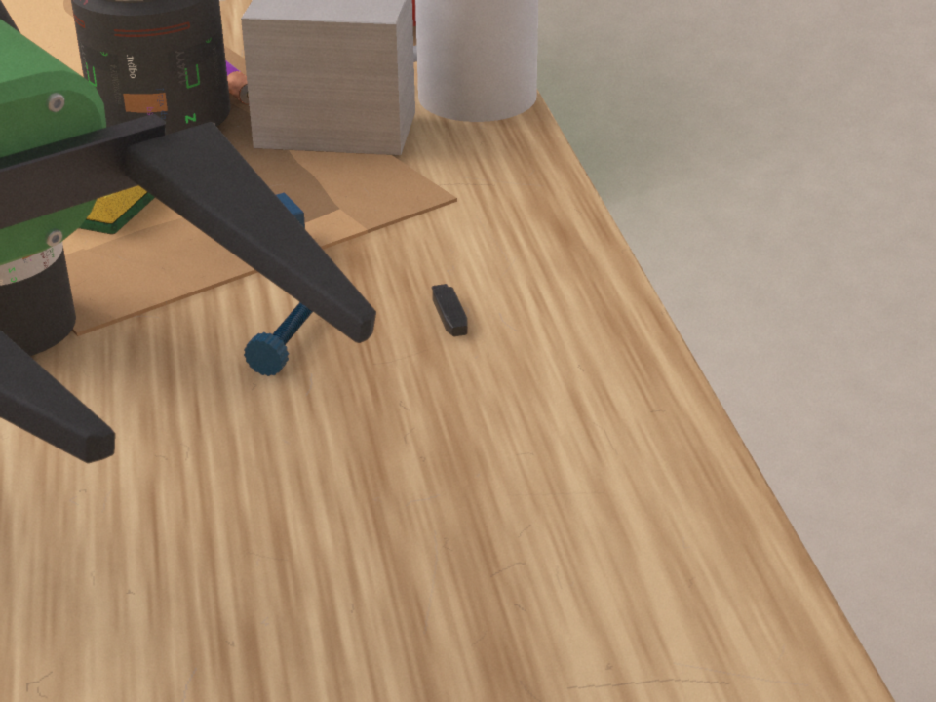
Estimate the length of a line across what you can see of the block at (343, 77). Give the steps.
Actual size ≈ 9.5 cm
Endpoints: (247, 77), (413, 77)
Apparent size = 413 − 247 = 166 px
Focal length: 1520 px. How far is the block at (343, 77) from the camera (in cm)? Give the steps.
Distance = focal length × actual size / apparent size = 1520 × 9.5 / 166 = 87.0 cm
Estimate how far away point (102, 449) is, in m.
0.323
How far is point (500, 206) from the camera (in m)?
0.820
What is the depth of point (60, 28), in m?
1.024
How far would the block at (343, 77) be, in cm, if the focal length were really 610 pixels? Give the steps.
Distance = focal length × actual size / apparent size = 610 × 9.5 / 166 = 34.9 cm
